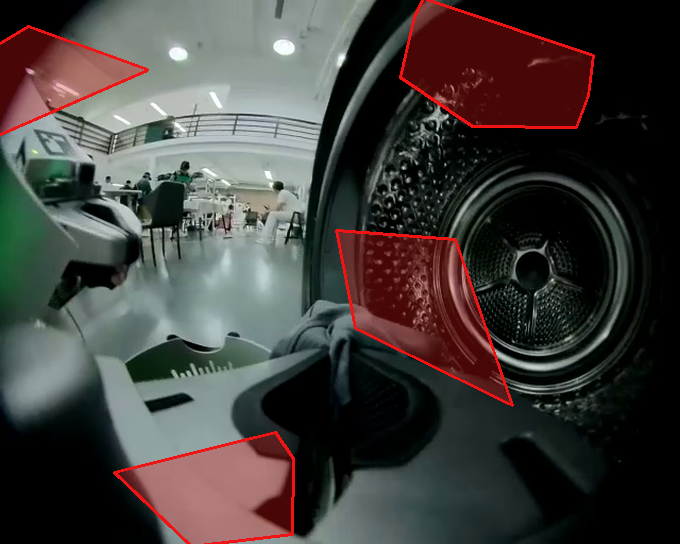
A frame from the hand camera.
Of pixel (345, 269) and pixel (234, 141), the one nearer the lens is pixel (345, 269).
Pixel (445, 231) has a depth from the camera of 44.0 cm.
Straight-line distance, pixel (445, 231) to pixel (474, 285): 19.0 cm.
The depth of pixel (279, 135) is 384.3 cm.
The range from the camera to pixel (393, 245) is 41.8 cm.
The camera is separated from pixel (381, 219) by 38.1 cm.
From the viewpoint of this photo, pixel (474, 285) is 40.0 cm away.
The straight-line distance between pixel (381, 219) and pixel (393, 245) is 8.3 cm.
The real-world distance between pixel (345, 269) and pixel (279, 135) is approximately 570.5 cm.
